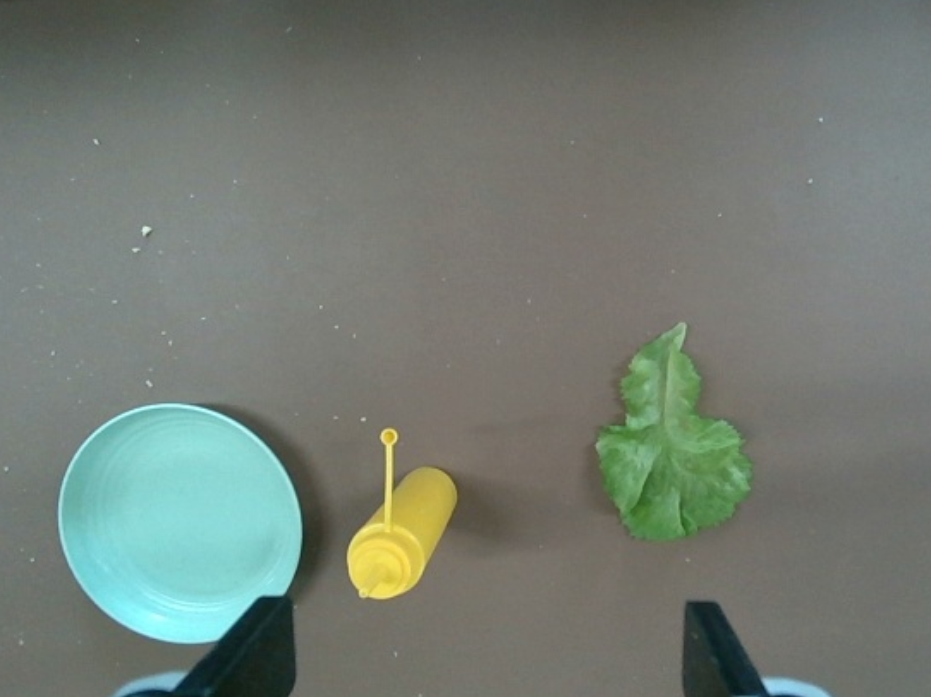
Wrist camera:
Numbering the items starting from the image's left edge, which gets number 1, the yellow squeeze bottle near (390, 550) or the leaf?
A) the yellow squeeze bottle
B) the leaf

A)

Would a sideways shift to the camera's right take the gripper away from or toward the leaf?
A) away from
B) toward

B)

